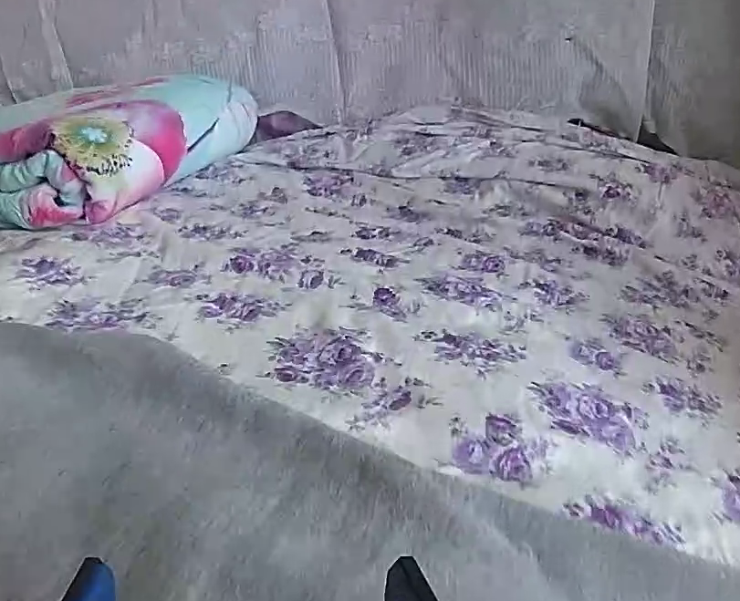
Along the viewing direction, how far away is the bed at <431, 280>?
Roughly 46.7 cm.
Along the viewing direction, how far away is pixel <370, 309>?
Roughly 40.4 cm.
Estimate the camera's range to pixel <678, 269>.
Roughly 60.9 cm.
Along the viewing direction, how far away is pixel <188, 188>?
Roughly 68.3 cm.
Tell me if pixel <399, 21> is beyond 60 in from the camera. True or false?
False.
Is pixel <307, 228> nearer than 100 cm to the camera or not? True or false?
True.
